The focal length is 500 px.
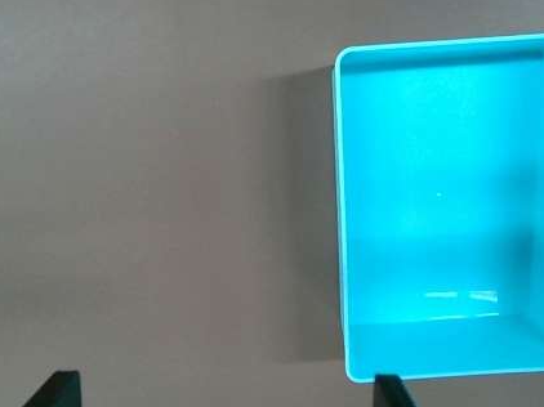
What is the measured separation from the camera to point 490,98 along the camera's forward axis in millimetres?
523

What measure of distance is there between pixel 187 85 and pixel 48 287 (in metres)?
0.282

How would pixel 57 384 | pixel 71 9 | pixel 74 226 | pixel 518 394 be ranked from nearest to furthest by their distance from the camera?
1. pixel 57 384
2. pixel 71 9
3. pixel 74 226
4. pixel 518 394

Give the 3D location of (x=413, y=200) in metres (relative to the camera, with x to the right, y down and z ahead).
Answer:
(0.154, -0.004, 0.548)

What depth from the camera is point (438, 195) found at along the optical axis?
0.546m

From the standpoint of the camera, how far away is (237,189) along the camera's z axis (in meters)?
0.543

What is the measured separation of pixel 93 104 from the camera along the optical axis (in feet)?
1.718

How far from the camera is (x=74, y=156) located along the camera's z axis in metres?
0.535

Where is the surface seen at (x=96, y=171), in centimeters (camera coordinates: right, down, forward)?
(-19.1, -3.4, 53.9)

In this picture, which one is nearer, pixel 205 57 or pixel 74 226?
pixel 205 57

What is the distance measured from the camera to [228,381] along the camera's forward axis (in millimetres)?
593

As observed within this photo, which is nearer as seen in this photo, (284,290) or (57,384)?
(57,384)

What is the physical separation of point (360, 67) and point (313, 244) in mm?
195

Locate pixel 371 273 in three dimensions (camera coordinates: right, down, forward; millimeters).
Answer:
(113, 79, 567)

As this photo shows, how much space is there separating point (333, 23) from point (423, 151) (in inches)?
6.46

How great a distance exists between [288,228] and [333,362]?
172 millimetres

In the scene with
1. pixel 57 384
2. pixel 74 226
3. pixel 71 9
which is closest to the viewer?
pixel 57 384

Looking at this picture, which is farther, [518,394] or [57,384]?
[518,394]

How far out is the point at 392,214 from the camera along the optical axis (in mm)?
551

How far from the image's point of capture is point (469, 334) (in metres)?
0.547

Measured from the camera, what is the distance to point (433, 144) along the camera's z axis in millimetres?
534

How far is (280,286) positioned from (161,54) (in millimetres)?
283

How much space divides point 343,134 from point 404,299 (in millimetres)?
202
